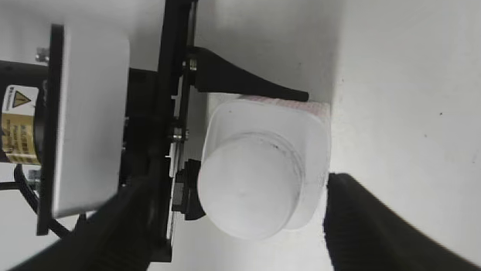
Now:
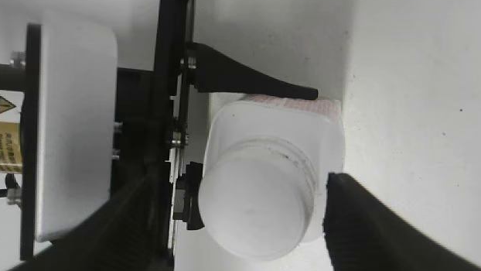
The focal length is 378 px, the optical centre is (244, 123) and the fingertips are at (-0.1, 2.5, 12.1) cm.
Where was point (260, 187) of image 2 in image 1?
[253, 172]
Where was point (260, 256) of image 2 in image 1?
[252, 236]
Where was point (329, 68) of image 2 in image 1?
[319, 73]
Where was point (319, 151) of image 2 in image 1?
[306, 143]
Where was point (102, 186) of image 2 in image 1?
[114, 168]
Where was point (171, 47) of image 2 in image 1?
[174, 50]
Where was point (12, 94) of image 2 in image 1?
[27, 90]
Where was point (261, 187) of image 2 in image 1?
[254, 173]
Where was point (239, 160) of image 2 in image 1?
[235, 149]
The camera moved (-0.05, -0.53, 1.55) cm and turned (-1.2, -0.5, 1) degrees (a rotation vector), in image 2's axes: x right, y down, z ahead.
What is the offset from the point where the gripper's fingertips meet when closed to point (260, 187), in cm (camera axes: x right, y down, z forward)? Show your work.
In image 1: (253, 172)
Lens distortion: small
Corrected for the turn = (253, 172) rotated by (1.2, 0.5, -1) degrees = (257, 164)
Disparity in y = 164 - 187 = -23 px
Pixels from centre = 164 - 123 = 41 px
Depth = (focal length · move down - pixels from centre · move ahead) / disparity = (378 · (-0.53) - 41 · 1.55) / (-23) = (-200.34 - 63.55) / (-23) = -263.89 / (-23) = 11.5 cm
Right of the camera = (x - centre x) · depth / focal length = (260 - 244) · 11.5 / 378 = 0.5 cm
Down from the camera = (y - centre y) · depth / focal length = (187 - 123) · 11.5 / 378 = 1.9 cm
Offset = (right, down, depth) - fingertips = (0.5, 1.9, 11.5) - (-0.1, 2.5, 12.1) = (0.6, -0.6, -0.6) cm
Between the fingers? yes
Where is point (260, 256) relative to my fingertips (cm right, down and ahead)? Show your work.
In image 1: (252, 236)
Lens distortion: small
Corrected for the turn = (252, 236) rotated by (1.2, 0.5, -1) degrees = (257, 227)
Disparity in y = 227 - 256 = -29 px
Pixels from centre = 227 - 123 = 104 px
Depth = (focal length · move down - pixels from centre · move ahead) / disparity = (378 · (-0.53) - 104 · 1.55) / (-29) = (-200.34 - 161.2) / (-29) = -361.54 / (-29) = 12.5 cm
Right of the camera = (x - centre x) · depth / focal length = (260 - 244) · 12.5 / 378 = 0.5 cm
Down from the camera = (y - centre y) · depth / focal length = (256 - 123) · 12.5 / 378 = 4.4 cm
Offset = (right, down, depth) - fingertips = (0.5, 4.4, 12.5) - (-0.1, 2.5, 12.1) = (0.6, 1.9, 0.4) cm
Between the fingers? maybe
